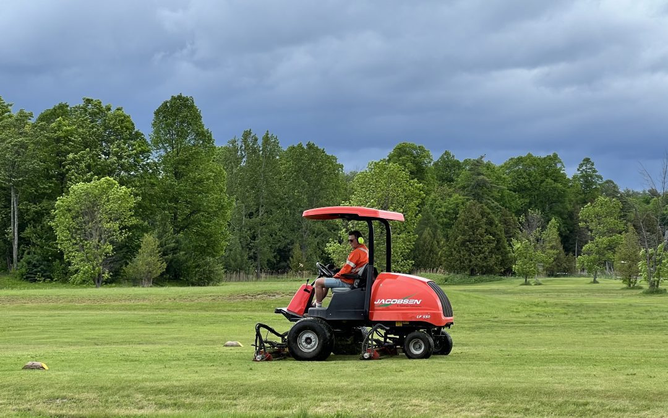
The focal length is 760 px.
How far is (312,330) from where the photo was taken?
15.1 metres

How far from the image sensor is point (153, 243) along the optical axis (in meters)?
61.5

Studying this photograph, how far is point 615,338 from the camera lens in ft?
75.3

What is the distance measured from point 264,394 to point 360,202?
165 feet

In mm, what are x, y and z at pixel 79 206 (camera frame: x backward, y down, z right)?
(-58812, -192, -19737)

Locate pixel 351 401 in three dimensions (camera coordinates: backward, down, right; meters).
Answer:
(-10.92, 2.77, 0.24)

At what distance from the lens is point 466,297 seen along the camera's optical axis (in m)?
40.9

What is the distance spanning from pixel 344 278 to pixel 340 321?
0.88m

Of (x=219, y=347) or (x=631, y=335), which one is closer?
(x=219, y=347)

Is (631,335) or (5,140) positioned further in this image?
(5,140)

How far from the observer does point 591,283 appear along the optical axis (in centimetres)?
7594

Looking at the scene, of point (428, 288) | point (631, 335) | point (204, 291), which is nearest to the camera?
point (428, 288)

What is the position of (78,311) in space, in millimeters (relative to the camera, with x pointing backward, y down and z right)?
(-36531, 4916, -12290)

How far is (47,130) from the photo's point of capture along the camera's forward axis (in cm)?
7069

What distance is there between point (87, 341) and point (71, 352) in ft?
18.2

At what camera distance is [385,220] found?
16047mm

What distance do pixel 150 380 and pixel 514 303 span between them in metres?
32.2

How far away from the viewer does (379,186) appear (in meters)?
61.2

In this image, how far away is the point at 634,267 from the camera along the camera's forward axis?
63.3 m

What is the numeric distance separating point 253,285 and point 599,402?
4014 cm

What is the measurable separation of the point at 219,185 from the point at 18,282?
2076 centimetres

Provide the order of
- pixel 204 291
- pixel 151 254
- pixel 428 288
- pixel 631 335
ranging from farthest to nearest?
pixel 151 254 → pixel 204 291 → pixel 631 335 → pixel 428 288
